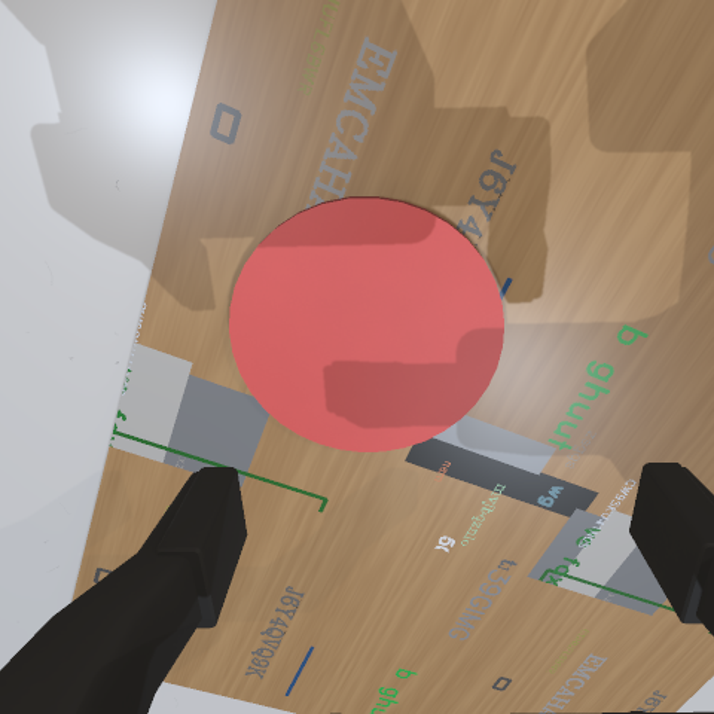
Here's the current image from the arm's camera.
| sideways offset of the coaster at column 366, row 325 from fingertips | Left by 0.019 metres. |
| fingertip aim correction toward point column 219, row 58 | Left by 0.056 metres, up by 0.095 metres. |
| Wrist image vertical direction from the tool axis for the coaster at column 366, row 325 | Up. |
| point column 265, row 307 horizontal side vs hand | Left. |
